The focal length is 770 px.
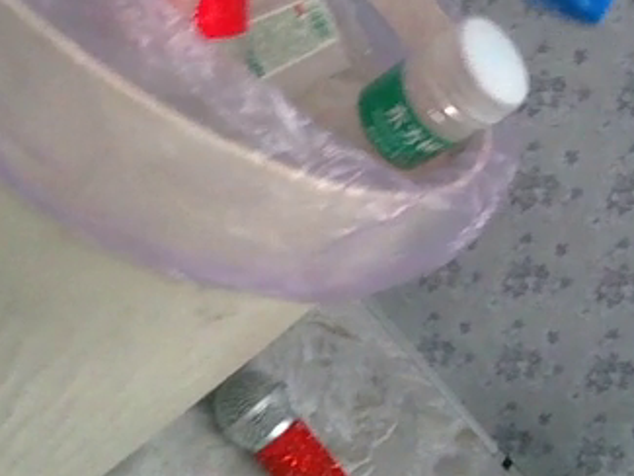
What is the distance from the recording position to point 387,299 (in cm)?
79.4

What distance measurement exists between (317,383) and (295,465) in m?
0.111

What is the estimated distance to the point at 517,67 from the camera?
0.953ft

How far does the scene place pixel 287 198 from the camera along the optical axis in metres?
0.211

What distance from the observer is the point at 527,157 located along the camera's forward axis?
2.213 ft

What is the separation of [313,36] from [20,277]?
193mm

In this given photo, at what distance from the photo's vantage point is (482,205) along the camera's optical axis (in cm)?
26.8

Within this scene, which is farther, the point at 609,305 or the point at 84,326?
the point at 609,305

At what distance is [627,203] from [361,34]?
37.1cm

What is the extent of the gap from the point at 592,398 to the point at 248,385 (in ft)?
1.204

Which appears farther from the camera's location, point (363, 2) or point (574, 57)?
point (574, 57)

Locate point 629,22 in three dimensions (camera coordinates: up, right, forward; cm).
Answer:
(17.4, 25.2, 59.6)

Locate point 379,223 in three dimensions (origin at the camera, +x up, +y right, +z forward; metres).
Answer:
(0.005, 0.019, 0.230)

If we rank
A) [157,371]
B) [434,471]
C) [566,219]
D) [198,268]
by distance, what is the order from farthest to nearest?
[566,219] → [434,471] → [157,371] → [198,268]

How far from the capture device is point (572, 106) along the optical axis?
640mm

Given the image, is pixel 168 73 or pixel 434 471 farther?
pixel 434 471

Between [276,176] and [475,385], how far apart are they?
0.611 metres

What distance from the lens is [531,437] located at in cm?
75.3

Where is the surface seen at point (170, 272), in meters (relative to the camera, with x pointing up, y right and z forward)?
(-0.010, -0.043, 0.230)

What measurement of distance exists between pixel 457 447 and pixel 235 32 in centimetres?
47.7

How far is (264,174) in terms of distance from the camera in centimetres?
20.5

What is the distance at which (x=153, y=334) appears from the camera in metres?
0.265

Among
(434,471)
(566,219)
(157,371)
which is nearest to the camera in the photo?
(157,371)
